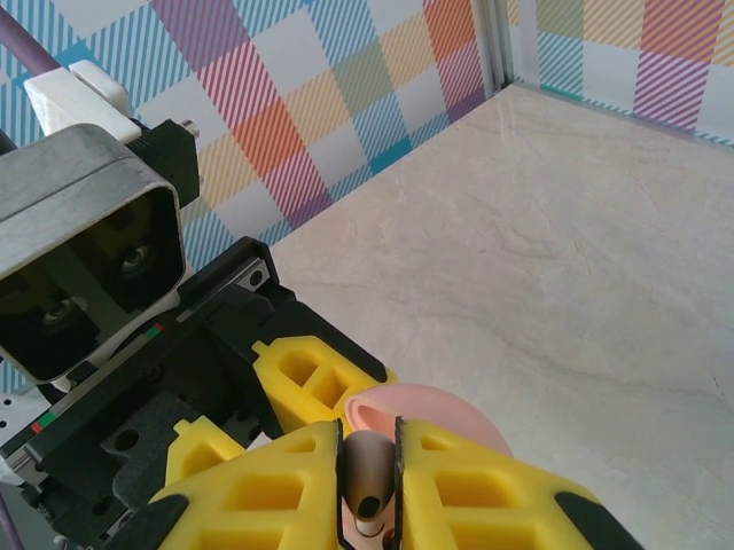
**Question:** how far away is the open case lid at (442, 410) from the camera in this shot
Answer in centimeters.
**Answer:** 10.4

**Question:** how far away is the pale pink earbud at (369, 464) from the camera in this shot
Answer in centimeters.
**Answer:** 8.8

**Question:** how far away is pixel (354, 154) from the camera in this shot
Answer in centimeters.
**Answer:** 76.3

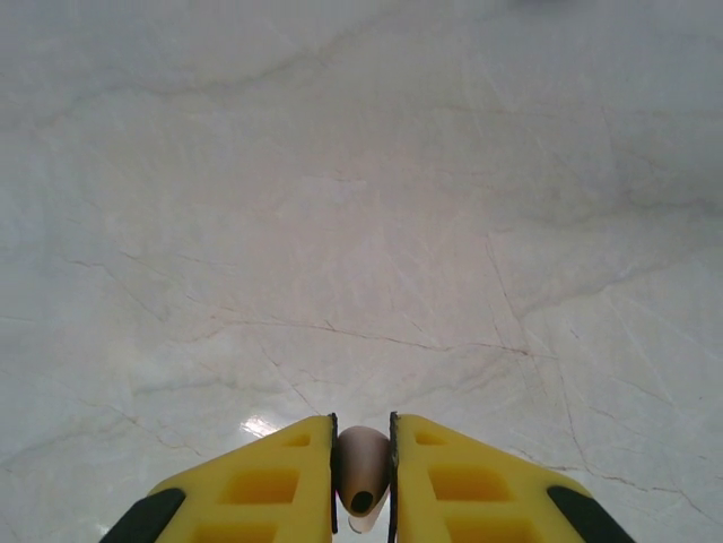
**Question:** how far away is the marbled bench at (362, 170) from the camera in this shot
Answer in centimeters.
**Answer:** 23.6

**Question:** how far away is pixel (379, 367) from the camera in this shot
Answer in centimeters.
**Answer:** 22.9

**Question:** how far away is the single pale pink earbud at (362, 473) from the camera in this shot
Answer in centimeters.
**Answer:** 8.5

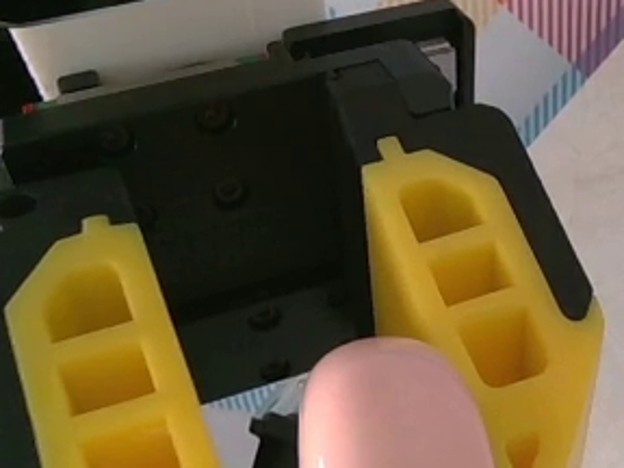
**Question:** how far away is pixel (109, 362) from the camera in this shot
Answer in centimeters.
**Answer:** 11.2

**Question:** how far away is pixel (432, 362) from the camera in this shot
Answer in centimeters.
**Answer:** 8.8

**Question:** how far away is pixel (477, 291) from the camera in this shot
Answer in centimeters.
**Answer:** 12.2

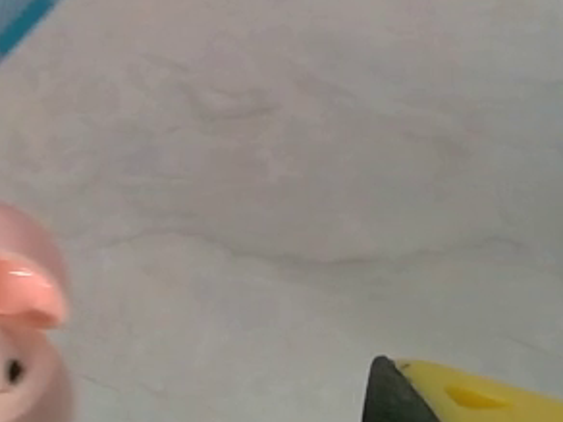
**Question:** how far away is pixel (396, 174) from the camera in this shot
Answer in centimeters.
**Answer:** 51.5

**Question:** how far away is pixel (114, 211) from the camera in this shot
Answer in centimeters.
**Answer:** 57.3

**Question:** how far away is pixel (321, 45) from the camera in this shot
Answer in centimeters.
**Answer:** 60.4

